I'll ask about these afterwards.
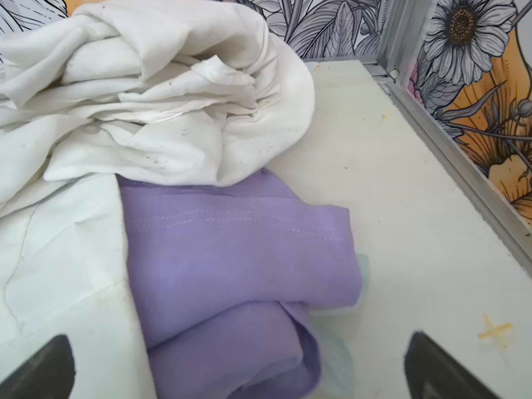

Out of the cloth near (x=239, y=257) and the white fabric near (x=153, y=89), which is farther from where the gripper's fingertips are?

the white fabric

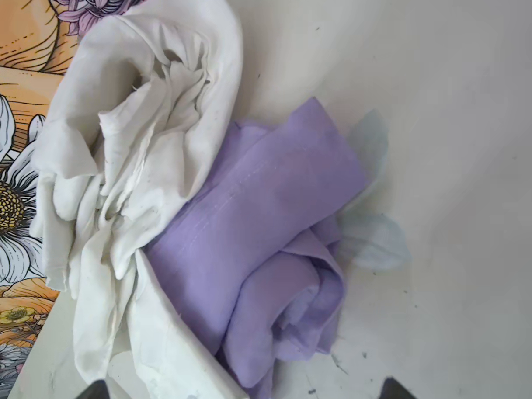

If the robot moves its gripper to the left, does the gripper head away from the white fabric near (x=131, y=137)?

no

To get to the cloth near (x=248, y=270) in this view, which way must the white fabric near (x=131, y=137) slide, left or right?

right

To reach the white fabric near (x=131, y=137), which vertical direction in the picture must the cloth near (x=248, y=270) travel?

up

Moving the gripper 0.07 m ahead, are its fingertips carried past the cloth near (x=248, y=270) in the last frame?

yes

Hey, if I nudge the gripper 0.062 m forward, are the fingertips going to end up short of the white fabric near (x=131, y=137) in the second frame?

yes

